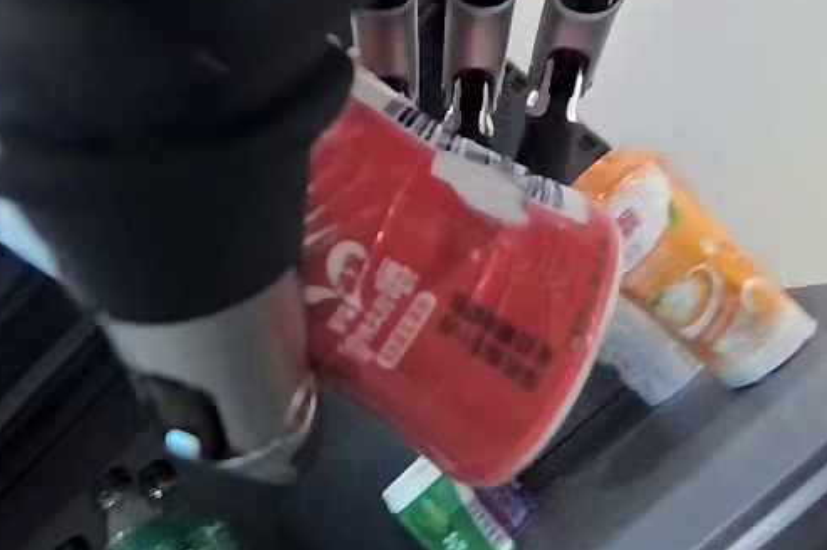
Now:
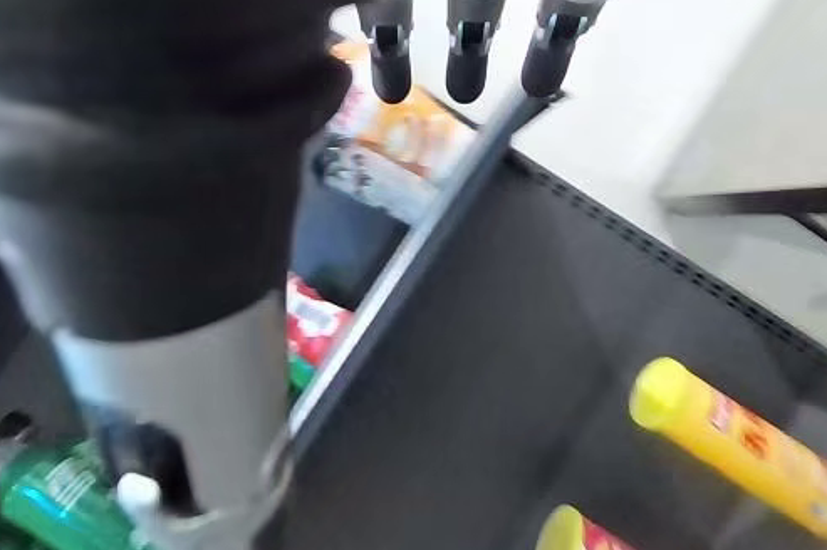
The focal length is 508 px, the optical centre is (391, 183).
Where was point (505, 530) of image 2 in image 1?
out of view
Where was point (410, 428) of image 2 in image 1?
out of view
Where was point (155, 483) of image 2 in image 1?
on the gripper
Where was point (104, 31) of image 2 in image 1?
on the gripper
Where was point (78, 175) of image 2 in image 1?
on the gripper
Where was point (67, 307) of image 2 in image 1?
on the gripper
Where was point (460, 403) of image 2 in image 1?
out of view
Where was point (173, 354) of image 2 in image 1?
on the gripper
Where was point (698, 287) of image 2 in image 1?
out of view
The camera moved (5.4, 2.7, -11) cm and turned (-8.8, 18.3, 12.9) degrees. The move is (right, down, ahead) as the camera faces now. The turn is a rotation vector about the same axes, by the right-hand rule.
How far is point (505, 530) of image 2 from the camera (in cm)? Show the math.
Match in image 1: out of view, so can't triangulate
Depth by eye ~ 56.6 cm
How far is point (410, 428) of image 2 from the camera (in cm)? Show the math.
Match in image 1: out of view, so can't triangulate
Depth by eye ~ 56.7 cm
